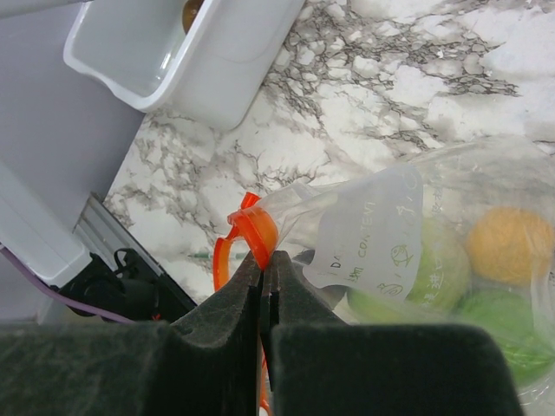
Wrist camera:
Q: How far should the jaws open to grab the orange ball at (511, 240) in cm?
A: 6.5 cm
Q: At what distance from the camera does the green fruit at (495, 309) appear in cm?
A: 27.5 cm
